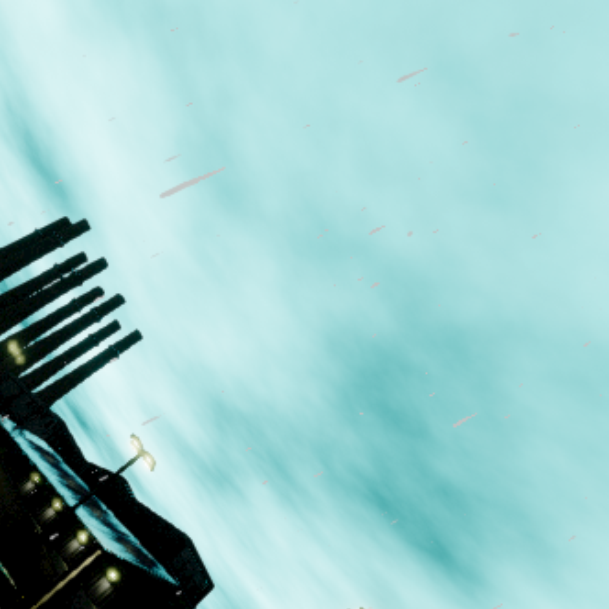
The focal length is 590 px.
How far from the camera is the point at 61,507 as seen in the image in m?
45.5

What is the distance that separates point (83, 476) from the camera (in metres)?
48.0

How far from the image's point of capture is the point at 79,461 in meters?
49.8

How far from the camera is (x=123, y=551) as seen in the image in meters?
35.1

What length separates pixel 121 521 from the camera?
42.6 meters

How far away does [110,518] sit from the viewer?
137ft

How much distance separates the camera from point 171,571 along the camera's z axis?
3800cm

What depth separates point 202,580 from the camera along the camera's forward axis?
42387 millimetres
